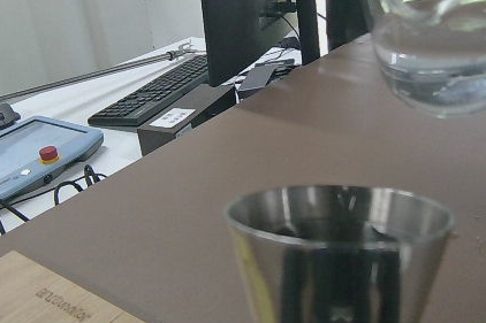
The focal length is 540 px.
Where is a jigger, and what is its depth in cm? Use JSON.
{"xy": [338, 261], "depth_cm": 9.2}
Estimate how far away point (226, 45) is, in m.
0.93
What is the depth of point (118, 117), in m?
1.11
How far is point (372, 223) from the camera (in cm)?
12.9
